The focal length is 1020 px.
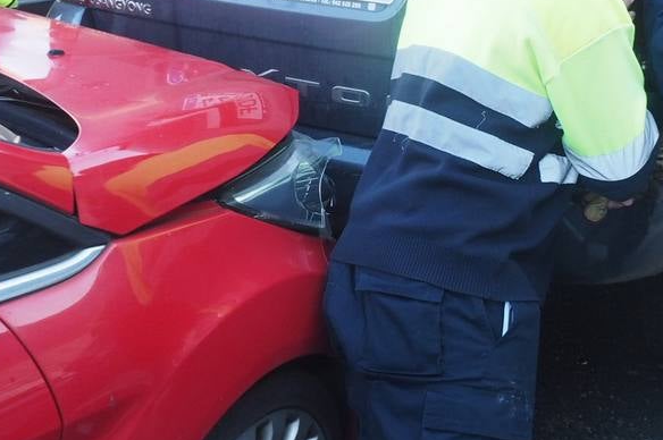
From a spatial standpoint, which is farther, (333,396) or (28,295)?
(333,396)

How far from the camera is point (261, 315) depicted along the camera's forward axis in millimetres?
1924

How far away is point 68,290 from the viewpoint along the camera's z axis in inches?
63.8

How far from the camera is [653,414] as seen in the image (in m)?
3.07

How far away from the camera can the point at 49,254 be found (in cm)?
164

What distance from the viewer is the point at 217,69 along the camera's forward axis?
2.35m

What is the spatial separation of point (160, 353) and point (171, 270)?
15 cm

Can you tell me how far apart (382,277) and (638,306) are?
1431 millimetres

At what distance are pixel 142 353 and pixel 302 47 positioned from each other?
111cm

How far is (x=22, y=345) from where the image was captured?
1522 millimetres

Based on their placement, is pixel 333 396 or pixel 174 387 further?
pixel 333 396

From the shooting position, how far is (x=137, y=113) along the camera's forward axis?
197 centimetres

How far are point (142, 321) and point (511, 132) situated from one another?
72cm

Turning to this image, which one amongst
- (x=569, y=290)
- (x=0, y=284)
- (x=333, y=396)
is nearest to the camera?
(x=0, y=284)

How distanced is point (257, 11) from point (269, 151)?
64 cm

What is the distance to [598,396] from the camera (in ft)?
10.4

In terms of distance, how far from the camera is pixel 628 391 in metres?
3.18

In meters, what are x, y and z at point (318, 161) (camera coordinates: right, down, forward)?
(-0.03, -0.13, 2.24)

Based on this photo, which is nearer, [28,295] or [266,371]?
[28,295]

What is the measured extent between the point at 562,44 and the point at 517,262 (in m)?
0.43

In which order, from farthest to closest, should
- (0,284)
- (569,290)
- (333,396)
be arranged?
1. (569,290)
2. (333,396)
3. (0,284)

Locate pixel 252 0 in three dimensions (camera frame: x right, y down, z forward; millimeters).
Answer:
(-201, -564, 2602)

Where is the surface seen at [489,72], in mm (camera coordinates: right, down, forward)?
(282, -263, 1782)
